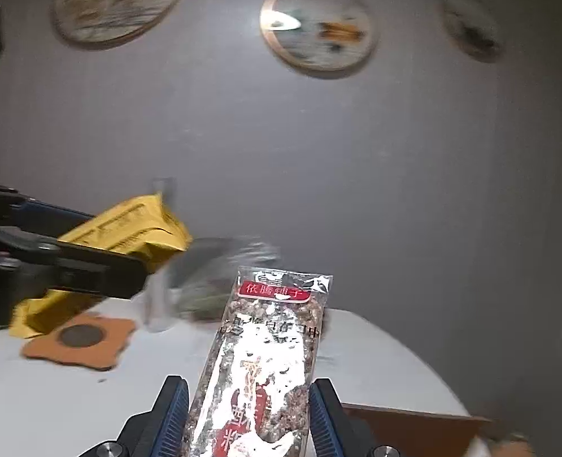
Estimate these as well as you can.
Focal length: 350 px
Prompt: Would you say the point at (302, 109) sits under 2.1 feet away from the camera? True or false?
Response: false

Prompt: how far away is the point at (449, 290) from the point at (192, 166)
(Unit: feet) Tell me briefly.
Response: Just about 3.7 feet.

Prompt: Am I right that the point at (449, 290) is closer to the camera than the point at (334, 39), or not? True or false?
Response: false

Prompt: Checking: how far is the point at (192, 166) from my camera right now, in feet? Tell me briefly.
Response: 4.0 feet or so.

